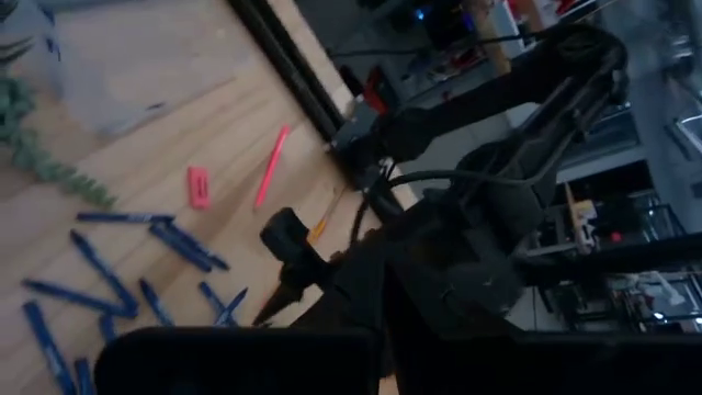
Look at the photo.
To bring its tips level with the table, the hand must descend 31.6 centimeters.
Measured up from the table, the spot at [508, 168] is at 32.1 centimeters.
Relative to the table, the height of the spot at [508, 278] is 30.9 centimeters.
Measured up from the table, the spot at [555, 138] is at 35.4 centimeters.
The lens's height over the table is 37.5 centimeters.
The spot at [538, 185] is 33.3 centimeters above the table.
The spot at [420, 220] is 24.9 centimeters above the table.
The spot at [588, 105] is 38.7 centimeters above the table.
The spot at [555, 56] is 37.6 centimeters above the table.
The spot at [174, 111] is 0.0 centimeters above the table.
